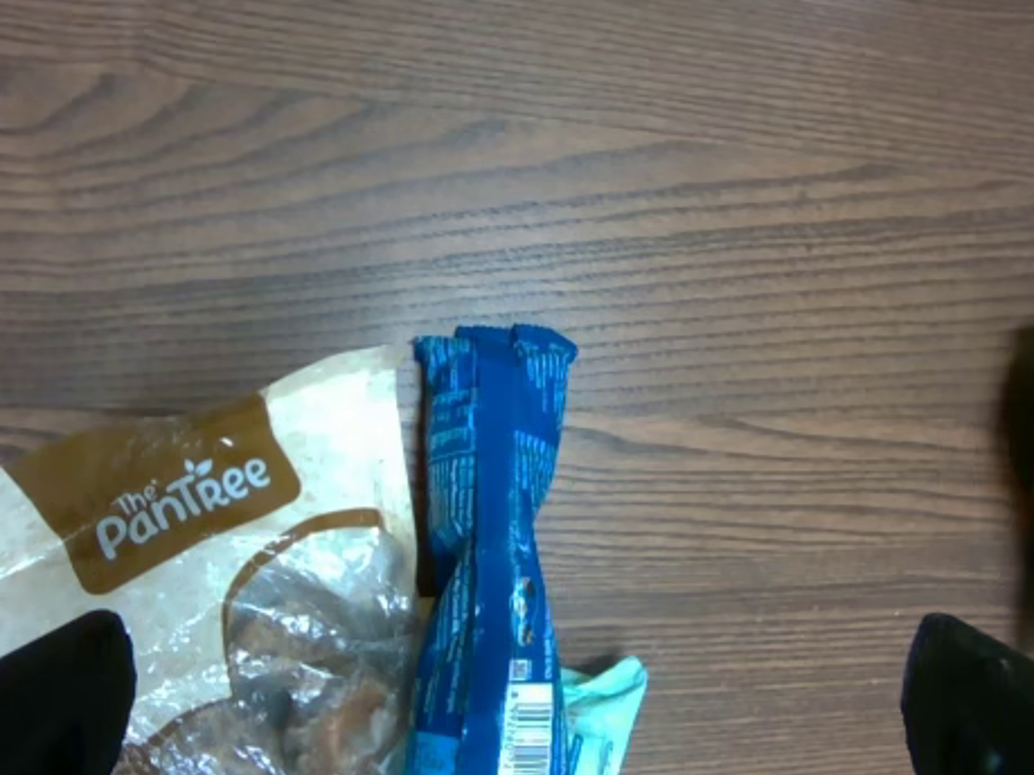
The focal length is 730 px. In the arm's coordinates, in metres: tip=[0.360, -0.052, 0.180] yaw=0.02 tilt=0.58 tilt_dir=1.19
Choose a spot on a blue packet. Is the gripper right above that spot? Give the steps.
Blue packet: pixel (487, 733)
Going straight down, the gripper lands at: (388, 530)
Error right in the image: about 0.026 m
Error up in the image: about -0.055 m
Image right, in the arm's axes = (cos(yaw), sin(yaw)) = (cos(0.02), sin(0.02)) = (1.000, 0.020)
Image up, in the arm's axes = (-sin(yaw), cos(yaw)) = (-0.020, 1.000)
Move = error right * image right + error up * image up = 0.026 * (1.000, 0.020) + (-0.055) * (-0.020, 1.000) = (0.027, -0.054) m
Target = tip + move = (0.360, -0.052) + (0.027, -0.054) = (0.387, -0.106) m
Distance to move = sqrt(0.027^2 + (-0.054)^2) = 0.060 m
Lined up (within 0.02 m)? 0.060 >= 0.02, so no
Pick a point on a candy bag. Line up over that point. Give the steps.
Candy bag: pixel (217, 521)
Going straight down, the gripper lands at: (388, 530)
Error right in the image: about -0.054 m
Error up in the image: about 0.005 m
Image right, in the arm's axes = (cos(yaw), sin(yaw)) = (cos(0.02), sin(0.02)) = (1.000, 0.020)
Image up, in the arm's axes = (-sin(yaw), cos(yaw)) = (-0.020, 1.000)
Move = error right * image right + error up * image up = -0.054 * (1.000, 0.020) + 0.005 * (-0.020, 1.000) = (-0.054, 0.004) m
Target = tip + move = (0.360, -0.052) + (-0.054, 0.004) = (0.306, -0.048) m
Distance to move = sqrt((-0.054)^2 + 0.004^2) = 0.054 m
Lined up already (within 0.02 m)? 0.054 >= 0.02, so no
